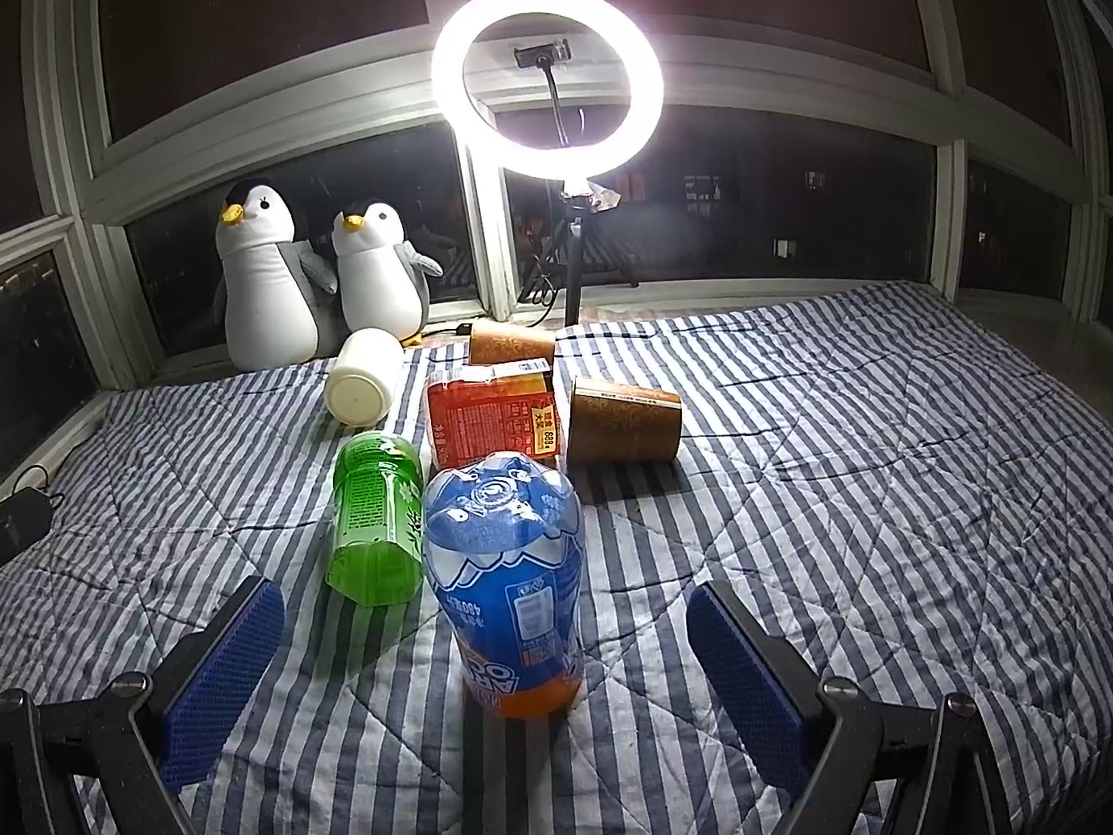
Someone faces the lens and wants the cream-white plastic jar. Starting from the brown patterned paper cup @ <623, 420>, which way should they reach, their left or right?
right
Sweeping across the picture rightward, which of the brown patterned paper cup @ <623, 420> or the cream-white plastic jar gets touched last?
the brown patterned paper cup
Which image half, left or right, should the arm drop a lid in so it shares a side with the green translucent plastic bottle @ <375, 518>?
left
Where, right or left, would the green translucent plastic bottle @ <375, 518> be in a left-right mirrored copy of the picture?
right
